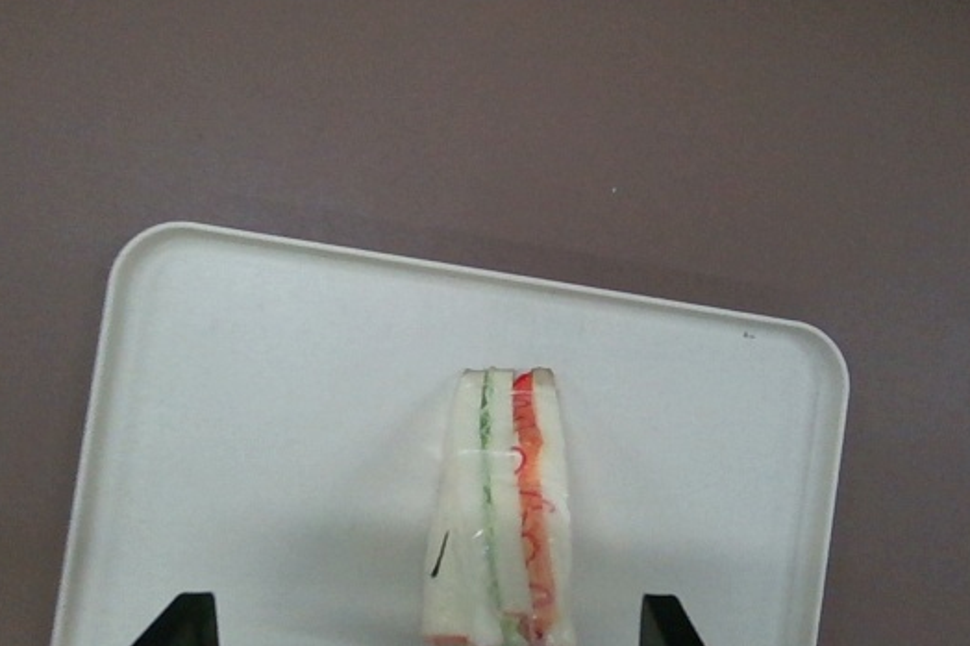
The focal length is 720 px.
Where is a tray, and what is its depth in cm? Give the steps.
Location: (274, 378)
Endpoints: (78, 485), (819, 603)
Apparent span = sqrt((819 - 78)^2 + (603 - 485)^2) = 750 px
True span: about 37.8 cm
Distance = focal length * true span / apparent span = 720 * 37.8 / 750 = 36.3 cm
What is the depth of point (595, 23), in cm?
38.0
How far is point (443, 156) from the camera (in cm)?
36.9
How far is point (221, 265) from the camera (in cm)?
35.2
